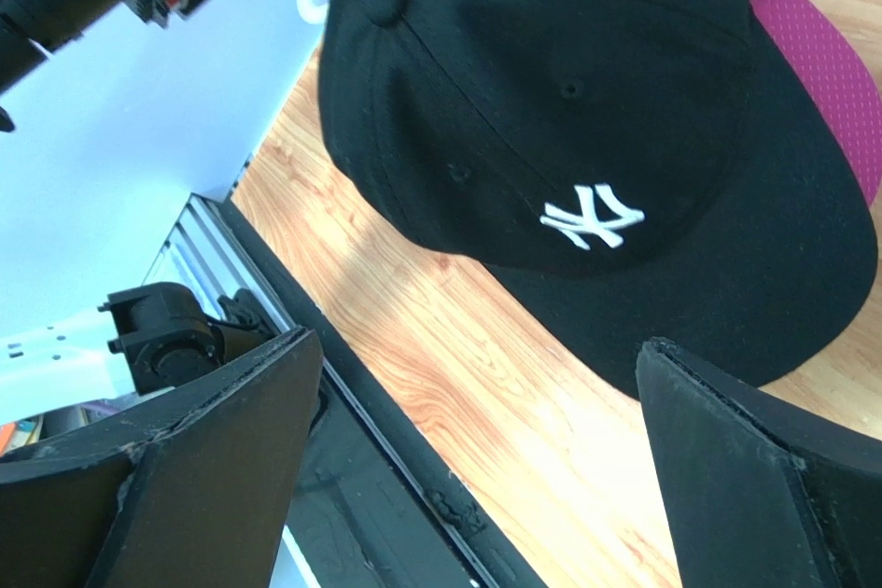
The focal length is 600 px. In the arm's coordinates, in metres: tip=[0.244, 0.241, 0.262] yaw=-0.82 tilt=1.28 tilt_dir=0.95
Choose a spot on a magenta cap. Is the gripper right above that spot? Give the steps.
Magenta cap: at (823, 73)
Spot straight below the gripper: (726, 426)
Gap right in the picture ≈ 0.086 m
Gap up in the picture ≈ 0.142 m
Picture right, in the arm's axes = (cos(yaw), sin(yaw)) = (cos(-0.82), sin(-0.82)) = (0.682, -0.731)
Picture up, in the arm's axes = (-sin(yaw), cos(yaw)) = (0.731, 0.682)
Move = gap right × picture right + gap up × picture up = 0.086 × (0.682, -0.731) + 0.142 × (0.731, 0.682) = (0.162, 0.034) m
New position = tip + move = (0.244, 0.241) + (0.162, 0.034) = (0.406, 0.275) m
Length of the move = √(0.162² + 0.034²) = 0.166 m
Lined up (within 0.02 m)? 0.166 ≥ 0.02, so no
